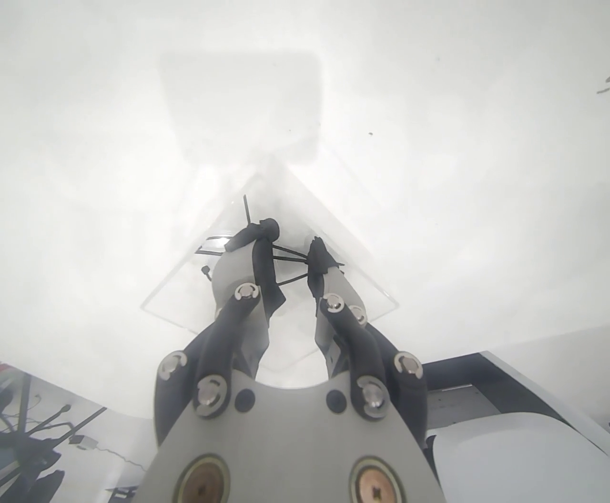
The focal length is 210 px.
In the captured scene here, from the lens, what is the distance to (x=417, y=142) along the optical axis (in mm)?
102

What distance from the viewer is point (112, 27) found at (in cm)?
8.0

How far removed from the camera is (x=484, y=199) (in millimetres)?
118

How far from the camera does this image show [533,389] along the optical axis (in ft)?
0.96

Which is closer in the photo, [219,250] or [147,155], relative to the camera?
[147,155]

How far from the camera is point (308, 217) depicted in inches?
4.85

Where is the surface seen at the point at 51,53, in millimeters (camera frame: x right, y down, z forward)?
(-96, -78, 84)

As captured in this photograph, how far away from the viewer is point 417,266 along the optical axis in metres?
0.14

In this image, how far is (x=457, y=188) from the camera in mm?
114

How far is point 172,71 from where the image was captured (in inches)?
3.43

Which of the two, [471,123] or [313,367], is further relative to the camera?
[313,367]

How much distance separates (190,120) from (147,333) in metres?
0.18

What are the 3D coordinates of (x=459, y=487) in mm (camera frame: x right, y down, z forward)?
(156, 224, 200)

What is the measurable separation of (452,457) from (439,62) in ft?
1.10

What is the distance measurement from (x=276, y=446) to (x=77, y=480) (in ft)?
17.14

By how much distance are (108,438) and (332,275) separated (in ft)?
12.47

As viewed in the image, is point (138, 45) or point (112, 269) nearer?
point (138, 45)

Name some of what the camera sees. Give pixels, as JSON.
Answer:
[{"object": "shallow clear tray", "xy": [376, 290]}]
